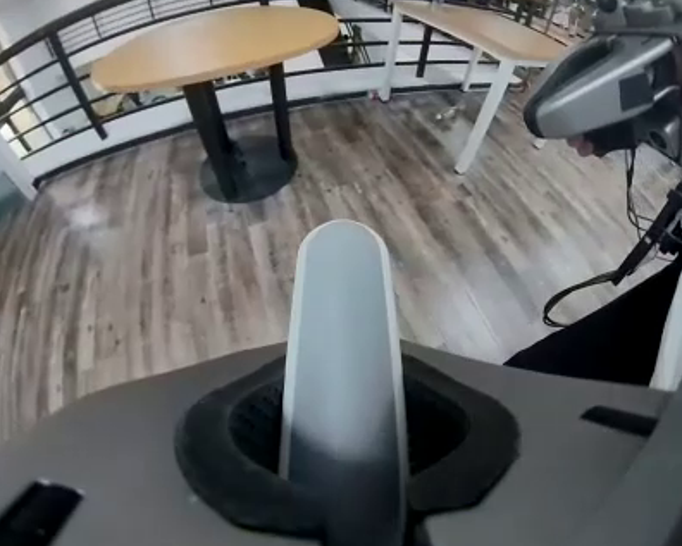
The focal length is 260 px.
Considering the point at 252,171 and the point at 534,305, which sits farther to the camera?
the point at 252,171

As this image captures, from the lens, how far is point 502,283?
1.085 metres

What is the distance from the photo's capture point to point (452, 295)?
41.66 inches

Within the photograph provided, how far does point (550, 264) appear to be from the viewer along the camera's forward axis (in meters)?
1.125

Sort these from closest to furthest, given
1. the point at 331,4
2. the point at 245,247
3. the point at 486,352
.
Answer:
the point at 486,352 → the point at 245,247 → the point at 331,4

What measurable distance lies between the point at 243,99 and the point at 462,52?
92.44 inches

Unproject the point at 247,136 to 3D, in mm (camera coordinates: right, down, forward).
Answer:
(-595, -828, 1410)

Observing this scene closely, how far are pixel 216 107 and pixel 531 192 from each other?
190.8cm

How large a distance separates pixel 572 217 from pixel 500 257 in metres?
0.705

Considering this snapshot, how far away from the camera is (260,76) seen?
1.556m

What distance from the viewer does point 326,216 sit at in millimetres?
1201

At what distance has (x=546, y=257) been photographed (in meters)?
1.142

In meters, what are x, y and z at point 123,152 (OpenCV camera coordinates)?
(-1.529, -0.755, 1.349)

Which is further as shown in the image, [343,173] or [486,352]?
[343,173]

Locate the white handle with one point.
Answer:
(341, 340)

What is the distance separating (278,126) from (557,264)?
1.600m

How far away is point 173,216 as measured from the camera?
3.789 feet

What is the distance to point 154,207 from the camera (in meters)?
1.171
